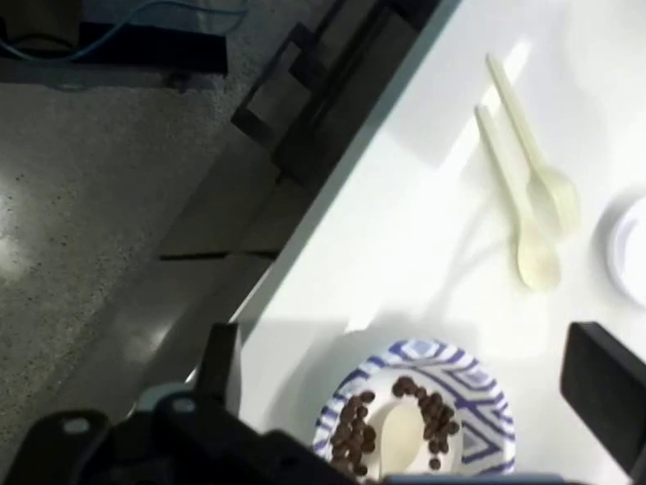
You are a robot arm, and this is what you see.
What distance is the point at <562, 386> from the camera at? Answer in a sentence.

Seen from the camera, the point at <562, 386> lies at a depth of 16.5 centimetres.

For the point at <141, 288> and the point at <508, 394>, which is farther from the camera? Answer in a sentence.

Checking the point at <141, 288> against the point at <508, 394>, the farther from the camera turns out to be the point at <141, 288>.

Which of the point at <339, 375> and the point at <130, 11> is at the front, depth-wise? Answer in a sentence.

In the depth comparison of the point at <339, 375> and the point at <130, 11>, the closer one is the point at <339, 375>.

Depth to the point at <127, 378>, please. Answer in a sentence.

The depth of the point at <127, 378> is 114.0 centimetres.

